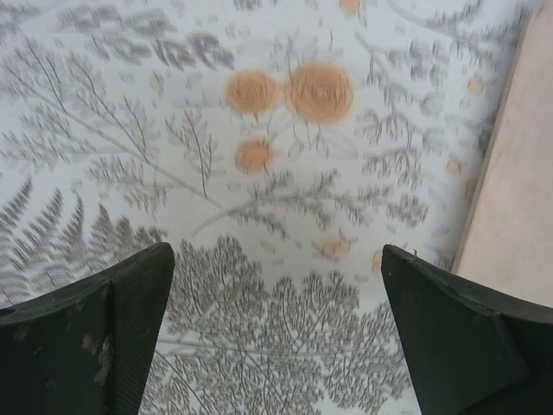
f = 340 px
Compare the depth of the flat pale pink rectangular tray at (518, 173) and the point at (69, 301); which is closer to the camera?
The point at (69, 301) is the nearer one.
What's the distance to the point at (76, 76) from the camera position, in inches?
Somewhere near 7.8 inches.
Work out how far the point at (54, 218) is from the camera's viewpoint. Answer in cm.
It's about 18.4 centimeters away.
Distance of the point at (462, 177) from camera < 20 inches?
yes
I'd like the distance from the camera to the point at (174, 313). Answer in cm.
Roughly 17.7 centimeters from the viewpoint.
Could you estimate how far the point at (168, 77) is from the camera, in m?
0.201 meters.
